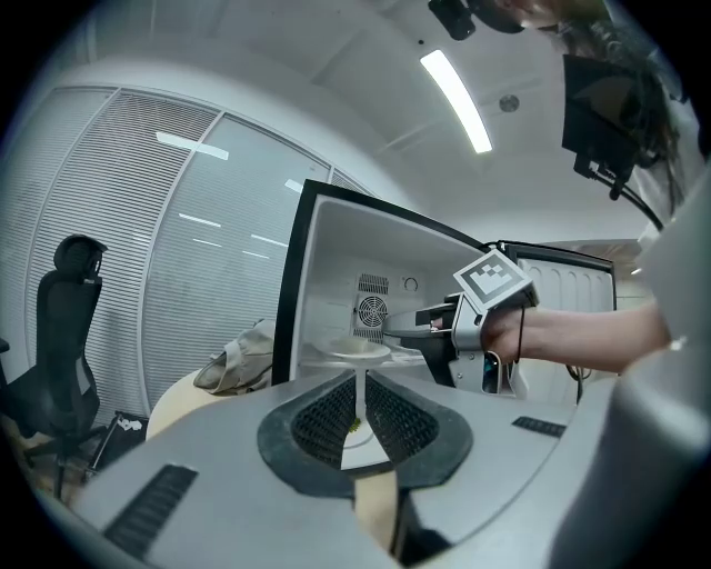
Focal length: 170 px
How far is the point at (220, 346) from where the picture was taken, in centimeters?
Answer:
89.4 cm
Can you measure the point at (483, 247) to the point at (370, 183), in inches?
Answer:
77.5 in
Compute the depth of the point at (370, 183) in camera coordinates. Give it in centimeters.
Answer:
189.7 cm
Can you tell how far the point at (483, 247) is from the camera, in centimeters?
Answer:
32.4 cm
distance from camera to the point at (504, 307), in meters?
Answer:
0.148 m
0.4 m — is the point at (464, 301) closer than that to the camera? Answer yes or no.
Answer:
Yes
